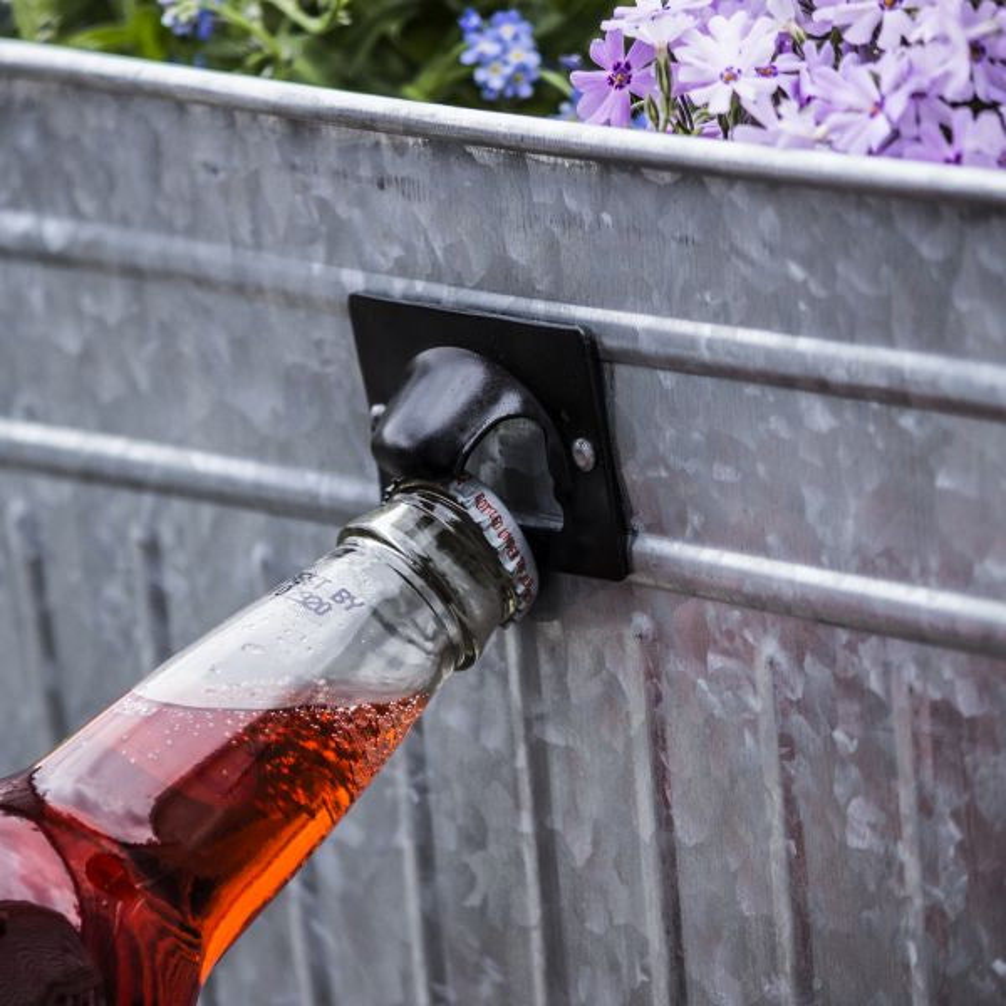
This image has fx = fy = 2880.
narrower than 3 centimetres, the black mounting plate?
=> No
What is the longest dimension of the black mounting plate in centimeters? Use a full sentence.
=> The estimate for the length of the black mounting plate is 8.2 centimetres.
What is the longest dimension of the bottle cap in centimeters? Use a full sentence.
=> The span of the bottle cap along its longest direction is 3.1 centimetres.
